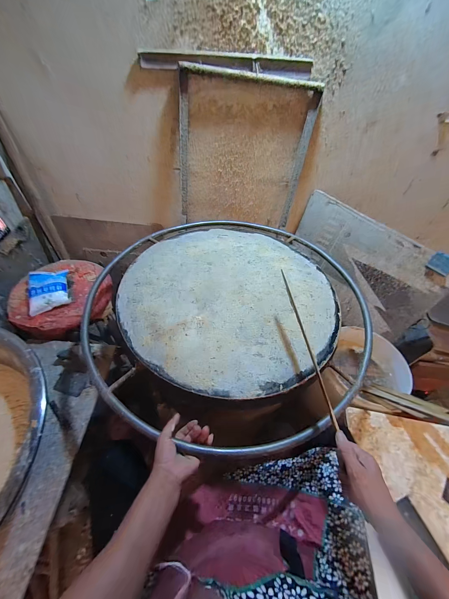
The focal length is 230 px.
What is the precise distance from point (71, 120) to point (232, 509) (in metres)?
1.316

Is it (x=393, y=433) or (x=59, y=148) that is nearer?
(x=393, y=433)

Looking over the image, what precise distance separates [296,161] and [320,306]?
58.1 centimetres

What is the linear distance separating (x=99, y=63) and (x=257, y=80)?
50.2 centimetres

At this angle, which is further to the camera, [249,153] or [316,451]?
[249,153]

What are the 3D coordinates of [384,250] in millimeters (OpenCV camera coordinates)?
(595, -180, 869)

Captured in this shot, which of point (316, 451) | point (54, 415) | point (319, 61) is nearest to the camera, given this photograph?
point (316, 451)

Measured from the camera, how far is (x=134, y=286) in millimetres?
683

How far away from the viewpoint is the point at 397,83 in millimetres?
741

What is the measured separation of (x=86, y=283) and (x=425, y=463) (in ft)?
3.810

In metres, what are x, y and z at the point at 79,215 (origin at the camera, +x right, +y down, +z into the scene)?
(-0.675, -0.390, 1.090)

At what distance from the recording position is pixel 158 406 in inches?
32.37

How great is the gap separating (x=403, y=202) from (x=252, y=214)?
648mm

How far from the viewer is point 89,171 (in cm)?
99.6

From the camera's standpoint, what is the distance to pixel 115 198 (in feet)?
3.536

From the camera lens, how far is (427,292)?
813mm

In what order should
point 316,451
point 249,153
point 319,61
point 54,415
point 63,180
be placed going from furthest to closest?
point 63,180 → point 249,153 → point 319,61 → point 54,415 → point 316,451

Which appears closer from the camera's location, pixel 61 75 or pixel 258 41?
pixel 258 41

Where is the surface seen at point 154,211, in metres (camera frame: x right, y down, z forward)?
(-0.332, -0.415, 1.106)

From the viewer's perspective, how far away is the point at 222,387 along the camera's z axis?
1.691 ft

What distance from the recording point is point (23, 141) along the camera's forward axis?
0.870 m

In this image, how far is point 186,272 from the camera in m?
0.738

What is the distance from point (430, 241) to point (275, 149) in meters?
0.910
